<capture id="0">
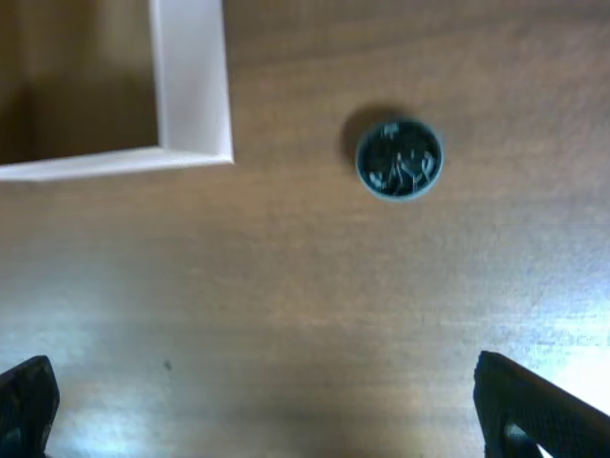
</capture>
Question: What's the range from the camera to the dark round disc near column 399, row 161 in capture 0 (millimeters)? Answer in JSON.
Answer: {"answer_mm": 258}

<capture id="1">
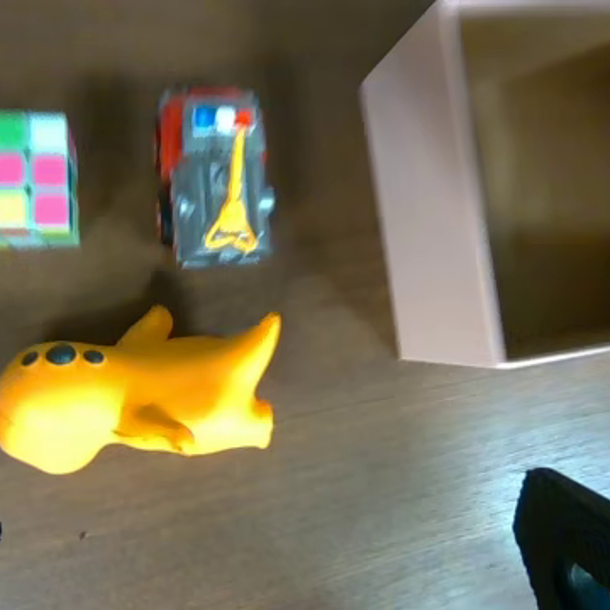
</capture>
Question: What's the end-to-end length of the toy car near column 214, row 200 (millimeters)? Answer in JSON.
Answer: {"answer_mm": 90}

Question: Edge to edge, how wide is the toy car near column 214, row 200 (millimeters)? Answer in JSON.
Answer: {"answer_mm": 56}

